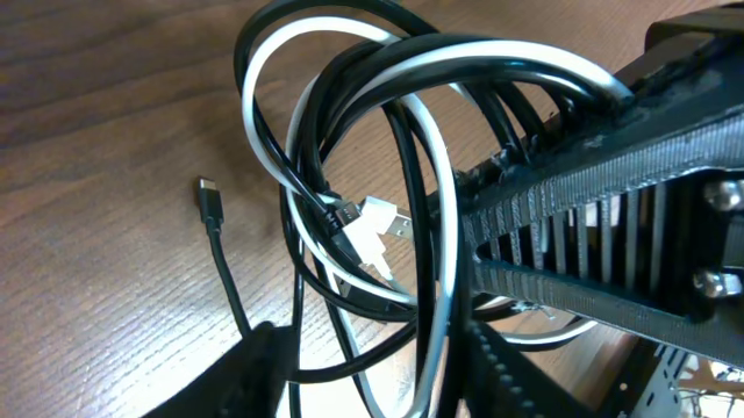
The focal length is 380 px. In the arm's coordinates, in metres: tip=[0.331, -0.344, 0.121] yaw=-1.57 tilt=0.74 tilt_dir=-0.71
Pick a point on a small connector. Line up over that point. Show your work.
Small connector: at (207, 193)
Where the gripper would land: (252, 286)
Offset right in the picture ≈ -0.025 m
Offset up in the picture ≈ 0.048 m
Picture right, in the arm's axes = (cos(yaw), sin(yaw)) = (cos(-1.57), sin(-1.57)) = (0.001, -1.000)
Picture up, in the arm's axes = (-sin(yaw), cos(yaw)) = (1.000, 0.001)
Move = offset right * picture right + offset up * picture up = -0.025 * (0.001, -1.000) + 0.048 * (1.000, 0.001) = (0.048, 0.025) m
New position = tip + move = (0.331, -0.344) + (0.048, 0.025) = (0.379, -0.319) m
Length of the move = sqrt(0.048^2 + 0.025^2) = 0.054 m
Lined up already (within 0.02 m)? 0.054 >= 0.02, so no
